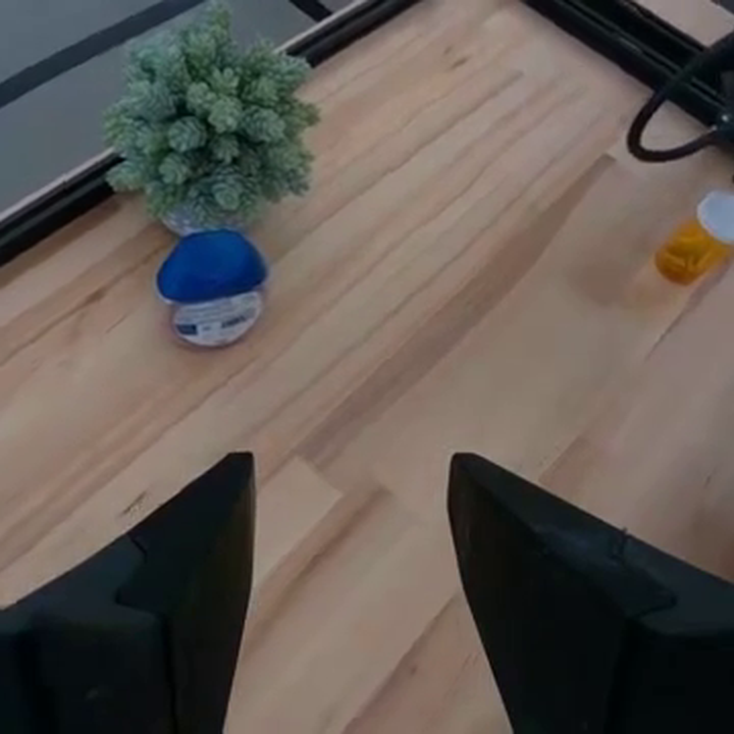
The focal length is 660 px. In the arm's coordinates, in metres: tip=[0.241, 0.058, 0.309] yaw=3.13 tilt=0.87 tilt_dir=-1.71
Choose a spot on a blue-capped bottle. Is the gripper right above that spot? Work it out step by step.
Blue-capped bottle: at (215, 268)
Going straight down, the gripper lands at: (235, 671)
Error right in the image ≈ -0.029 m
Error up in the image ≈ 0.217 m
Image right, in the arm's axes = (cos(yaw), sin(yaw)) = (cos(3.13), sin(3.13)) = (-1.000, 0.012)
Image up, in the arm's axes = (-sin(yaw), cos(yaw)) = (-0.012, -1.000)
Move = error right · image right + error up · image up = -0.029 · (-1.000, 0.012) + 0.217 · (-0.012, -1.000) = (0.026, -0.217) m
New position = tip + move = (0.241, 0.058) + (0.026, -0.217) = (0.267, -0.159) m
Distance to move = √(0.026² + (-0.217)²) = 0.219 m
Lined up (within 0.02 m)? 0.219 ≥ 0.02, so no
